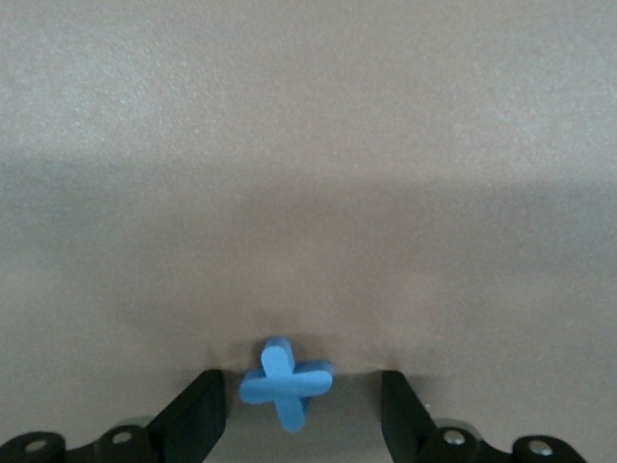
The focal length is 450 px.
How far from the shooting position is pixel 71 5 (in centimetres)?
13.5

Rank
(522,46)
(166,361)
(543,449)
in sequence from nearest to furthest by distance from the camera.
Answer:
(543,449), (522,46), (166,361)

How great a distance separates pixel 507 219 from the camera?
5.41 inches

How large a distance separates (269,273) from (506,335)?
0.263 ft

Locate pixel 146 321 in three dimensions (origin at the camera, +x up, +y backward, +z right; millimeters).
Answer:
(-30, -149, -53)

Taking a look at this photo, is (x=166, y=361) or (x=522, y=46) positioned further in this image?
(x=166, y=361)

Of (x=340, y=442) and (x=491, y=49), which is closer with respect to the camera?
(x=491, y=49)

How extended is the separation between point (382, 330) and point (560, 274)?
60 millimetres

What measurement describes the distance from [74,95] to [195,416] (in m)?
0.10

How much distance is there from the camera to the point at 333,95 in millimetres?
135

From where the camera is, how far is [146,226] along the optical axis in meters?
0.14

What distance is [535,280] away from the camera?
0.14 meters

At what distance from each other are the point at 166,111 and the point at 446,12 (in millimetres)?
88

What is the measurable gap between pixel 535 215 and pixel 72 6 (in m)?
0.15

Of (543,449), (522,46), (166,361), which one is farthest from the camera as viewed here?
(166,361)

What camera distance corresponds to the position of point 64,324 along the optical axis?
0.496 feet

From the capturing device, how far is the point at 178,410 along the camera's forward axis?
0.13 meters

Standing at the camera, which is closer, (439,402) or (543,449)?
(543,449)

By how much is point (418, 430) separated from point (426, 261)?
5.1 centimetres

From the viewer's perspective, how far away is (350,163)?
0.14 meters

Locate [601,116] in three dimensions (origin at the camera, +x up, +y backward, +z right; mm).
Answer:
(35, -131, 89)

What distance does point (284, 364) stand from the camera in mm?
139

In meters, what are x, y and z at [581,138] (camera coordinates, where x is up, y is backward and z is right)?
(0.028, -0.132, 0.083)
